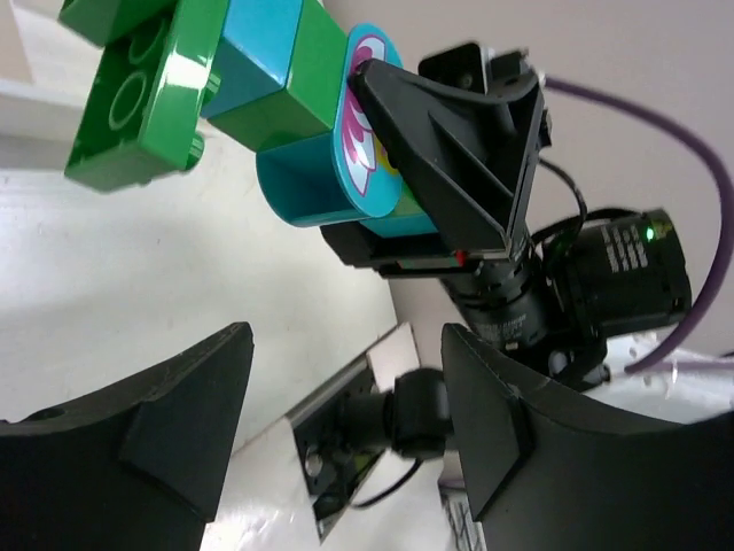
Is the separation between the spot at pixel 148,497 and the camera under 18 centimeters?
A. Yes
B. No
A
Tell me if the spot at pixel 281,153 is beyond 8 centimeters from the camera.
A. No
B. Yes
B
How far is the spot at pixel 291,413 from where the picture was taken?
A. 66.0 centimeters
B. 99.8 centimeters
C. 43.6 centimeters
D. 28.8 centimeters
C
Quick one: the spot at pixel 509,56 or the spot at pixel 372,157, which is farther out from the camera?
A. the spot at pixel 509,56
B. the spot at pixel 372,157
A
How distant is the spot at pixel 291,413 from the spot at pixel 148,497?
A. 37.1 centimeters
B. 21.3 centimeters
A
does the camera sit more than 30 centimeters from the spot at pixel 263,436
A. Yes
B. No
A
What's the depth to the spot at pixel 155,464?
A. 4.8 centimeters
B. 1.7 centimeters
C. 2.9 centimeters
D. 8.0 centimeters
D
